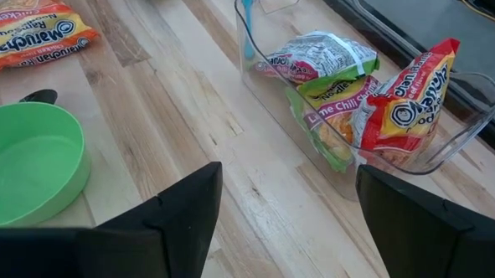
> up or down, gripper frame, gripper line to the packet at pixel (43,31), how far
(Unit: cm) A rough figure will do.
up 5 cm
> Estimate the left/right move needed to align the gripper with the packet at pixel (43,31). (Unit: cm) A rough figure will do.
left 29 cm
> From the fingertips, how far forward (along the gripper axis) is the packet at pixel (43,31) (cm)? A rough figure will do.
around 26 cm
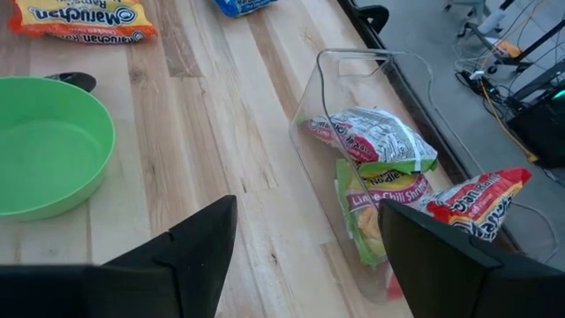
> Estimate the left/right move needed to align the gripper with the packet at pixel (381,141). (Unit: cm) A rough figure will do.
right 9 cm
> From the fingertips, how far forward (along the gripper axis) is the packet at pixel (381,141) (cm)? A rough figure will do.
around 18 cm
